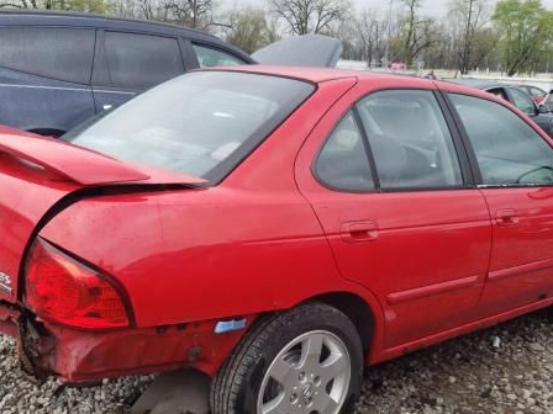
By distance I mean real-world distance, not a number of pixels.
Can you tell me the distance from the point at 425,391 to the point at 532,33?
75717mm

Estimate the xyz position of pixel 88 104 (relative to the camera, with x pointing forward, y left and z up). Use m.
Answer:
(5.06, 1.49, 0.81)

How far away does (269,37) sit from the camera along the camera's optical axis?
57306 millimetres

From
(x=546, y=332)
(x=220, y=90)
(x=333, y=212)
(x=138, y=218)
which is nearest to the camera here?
(x=138, y=218)

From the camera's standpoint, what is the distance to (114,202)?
79.7 inches

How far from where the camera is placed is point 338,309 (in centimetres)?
255

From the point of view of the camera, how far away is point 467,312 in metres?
3.09

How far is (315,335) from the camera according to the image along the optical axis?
242 centimetres

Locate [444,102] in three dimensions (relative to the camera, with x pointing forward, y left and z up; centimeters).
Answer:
(314, -85, 52)

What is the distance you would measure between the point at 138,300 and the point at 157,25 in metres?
4.28

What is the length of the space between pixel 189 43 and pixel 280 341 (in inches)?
168

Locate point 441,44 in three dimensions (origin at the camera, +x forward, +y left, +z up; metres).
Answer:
(69.56, -18.31, 17.99)

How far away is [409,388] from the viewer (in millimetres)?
3192

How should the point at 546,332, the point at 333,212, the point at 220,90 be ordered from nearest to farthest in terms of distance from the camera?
the point at 333,212, the point at 220,90, the point at 546,332

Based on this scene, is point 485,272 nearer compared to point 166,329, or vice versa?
point 166,329

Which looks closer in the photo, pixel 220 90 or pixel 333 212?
pixel 333 212

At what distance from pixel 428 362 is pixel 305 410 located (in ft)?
4.13

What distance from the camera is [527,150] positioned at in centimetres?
351

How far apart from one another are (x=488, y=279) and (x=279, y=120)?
1.40m

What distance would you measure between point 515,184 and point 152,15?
51.0 m

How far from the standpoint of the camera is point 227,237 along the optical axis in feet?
6.97

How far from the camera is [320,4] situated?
64318mm

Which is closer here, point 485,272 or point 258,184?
point 258,184
